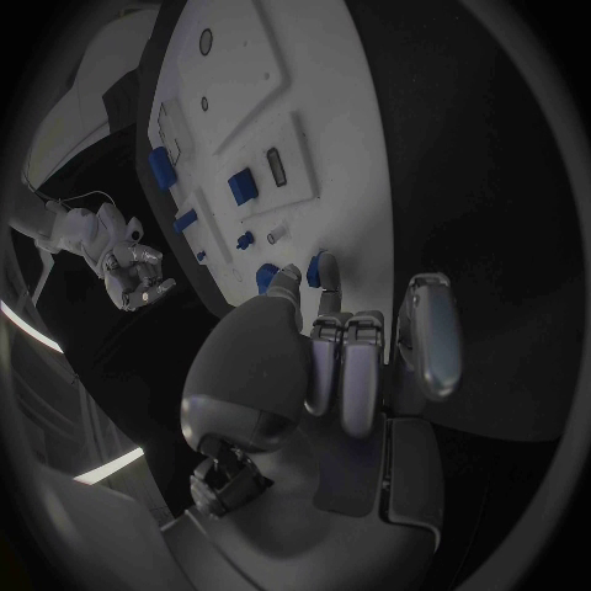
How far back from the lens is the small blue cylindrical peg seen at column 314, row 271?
It's roughly 14 centimetres from the lens.
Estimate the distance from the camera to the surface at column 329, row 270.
Close to 13 centimetres.
